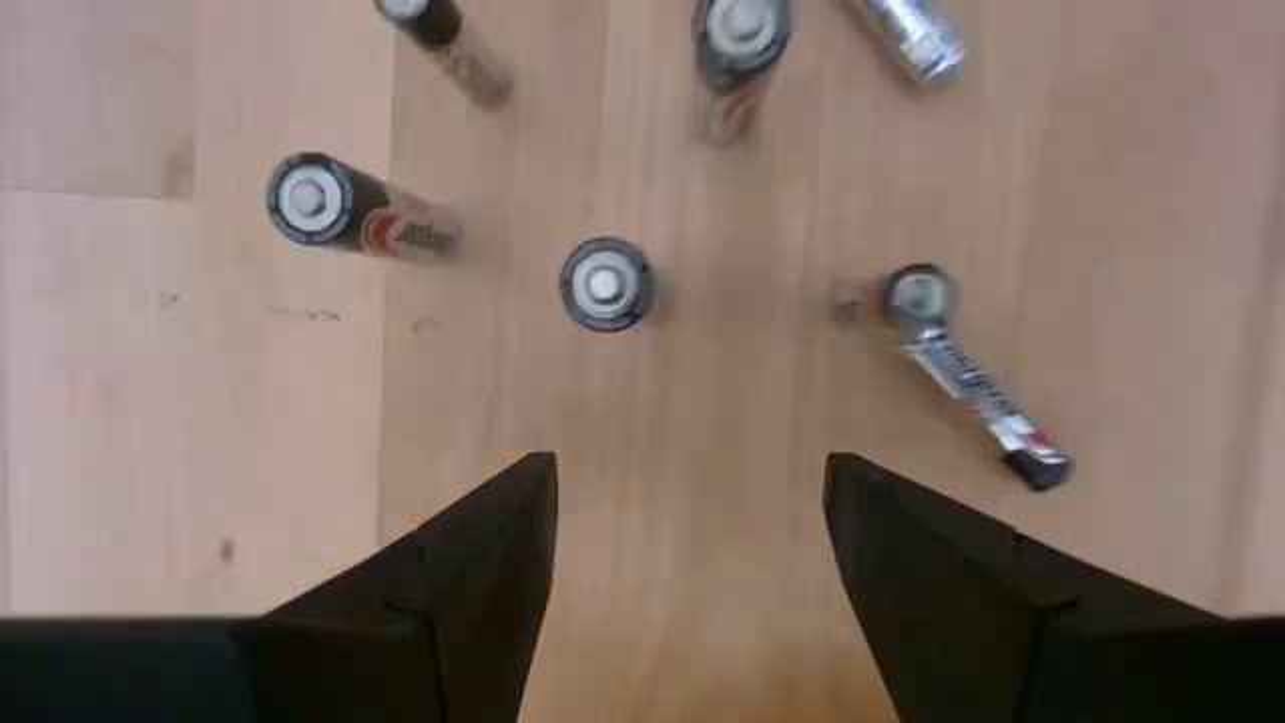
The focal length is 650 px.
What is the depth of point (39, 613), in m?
0.163
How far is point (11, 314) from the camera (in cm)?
15.7
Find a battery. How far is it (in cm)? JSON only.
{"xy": [336, 209], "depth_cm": 9.9}
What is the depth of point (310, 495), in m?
0.155
